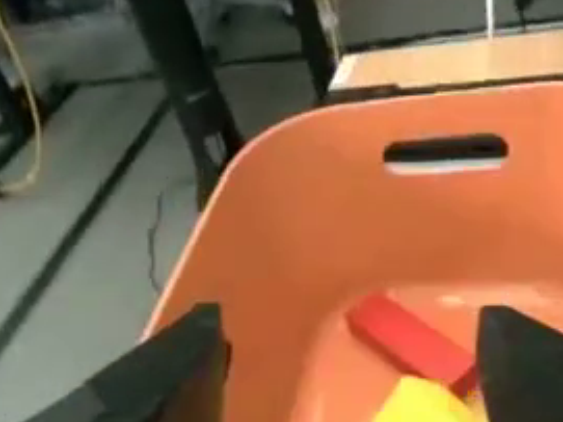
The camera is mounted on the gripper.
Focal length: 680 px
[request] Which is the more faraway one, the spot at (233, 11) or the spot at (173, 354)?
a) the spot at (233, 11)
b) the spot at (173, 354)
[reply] a
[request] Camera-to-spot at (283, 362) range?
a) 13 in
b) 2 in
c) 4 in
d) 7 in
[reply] a
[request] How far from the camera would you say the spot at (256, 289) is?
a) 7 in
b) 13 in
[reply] b
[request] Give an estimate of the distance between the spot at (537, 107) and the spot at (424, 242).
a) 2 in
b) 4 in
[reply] b
